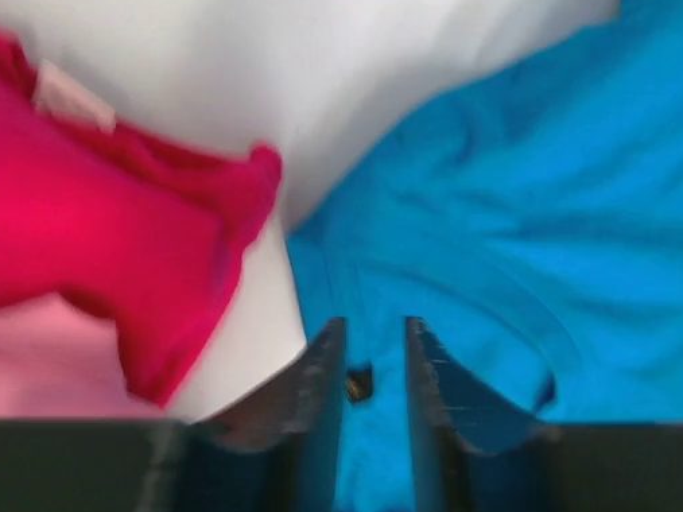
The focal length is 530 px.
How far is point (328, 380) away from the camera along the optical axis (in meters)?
0.10

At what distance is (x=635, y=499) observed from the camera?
3.0cm

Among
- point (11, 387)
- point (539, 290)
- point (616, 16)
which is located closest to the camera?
point (11, 387)

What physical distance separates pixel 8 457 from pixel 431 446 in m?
0.05

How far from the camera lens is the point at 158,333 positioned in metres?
0.17

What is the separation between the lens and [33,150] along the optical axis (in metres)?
0.15

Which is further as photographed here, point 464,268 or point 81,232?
point 464,268

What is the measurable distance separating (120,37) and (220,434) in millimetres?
157

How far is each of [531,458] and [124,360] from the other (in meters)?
0.16

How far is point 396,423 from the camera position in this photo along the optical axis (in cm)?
22.9

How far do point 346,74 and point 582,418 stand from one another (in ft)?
0.59

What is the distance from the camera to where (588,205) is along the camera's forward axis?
0.646 feet

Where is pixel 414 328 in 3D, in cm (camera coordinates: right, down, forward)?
(1.8, 1.8, 12.9)

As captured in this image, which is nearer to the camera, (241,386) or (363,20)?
(363,20)

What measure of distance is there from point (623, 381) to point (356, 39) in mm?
183

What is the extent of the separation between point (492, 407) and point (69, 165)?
0.425 ft

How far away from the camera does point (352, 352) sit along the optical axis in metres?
0.22

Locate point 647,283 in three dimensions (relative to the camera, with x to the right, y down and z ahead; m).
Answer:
(0.128, 0.012, 0.210)

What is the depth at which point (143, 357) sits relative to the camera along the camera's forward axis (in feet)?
0.57

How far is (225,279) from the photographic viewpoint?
0.18 metres

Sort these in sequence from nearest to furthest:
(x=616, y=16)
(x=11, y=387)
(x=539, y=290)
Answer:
(x=11, y=387), (x=616, y=16), (x=539, y=290)

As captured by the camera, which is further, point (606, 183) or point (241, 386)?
point (241, 386)

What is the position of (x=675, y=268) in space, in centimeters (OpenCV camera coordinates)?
(13.9, 0.5, 20.9)
